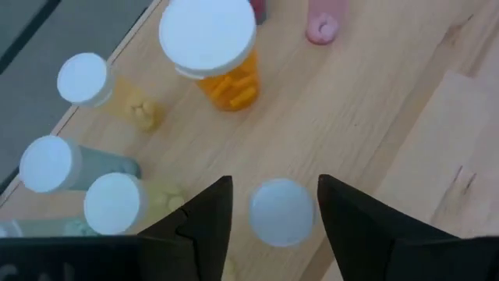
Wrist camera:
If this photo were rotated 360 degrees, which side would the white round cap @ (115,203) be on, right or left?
Left
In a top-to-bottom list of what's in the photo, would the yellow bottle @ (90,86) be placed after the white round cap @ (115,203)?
No
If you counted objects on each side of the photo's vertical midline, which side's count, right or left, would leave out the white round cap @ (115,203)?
Right
